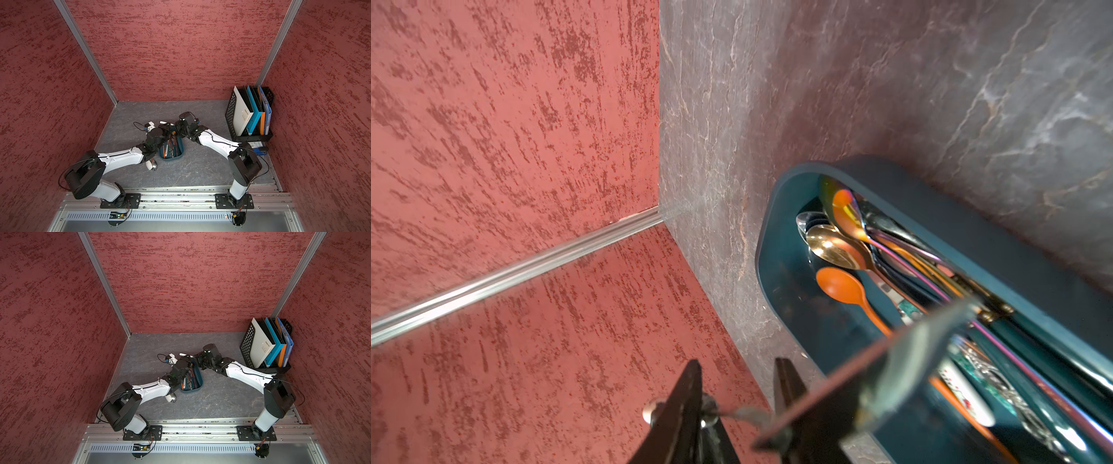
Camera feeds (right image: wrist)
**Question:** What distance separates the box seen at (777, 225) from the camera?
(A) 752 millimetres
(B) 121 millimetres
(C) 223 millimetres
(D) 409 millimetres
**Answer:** C

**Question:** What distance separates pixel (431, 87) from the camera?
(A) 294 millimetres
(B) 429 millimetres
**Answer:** A

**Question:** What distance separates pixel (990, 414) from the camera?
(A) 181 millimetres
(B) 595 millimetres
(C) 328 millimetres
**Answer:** A

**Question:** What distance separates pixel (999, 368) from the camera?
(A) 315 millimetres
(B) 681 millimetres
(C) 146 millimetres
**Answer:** C

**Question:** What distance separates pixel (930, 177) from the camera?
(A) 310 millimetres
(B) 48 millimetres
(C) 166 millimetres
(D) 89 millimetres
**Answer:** C

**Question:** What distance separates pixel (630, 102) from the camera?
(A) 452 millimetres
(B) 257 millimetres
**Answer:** A

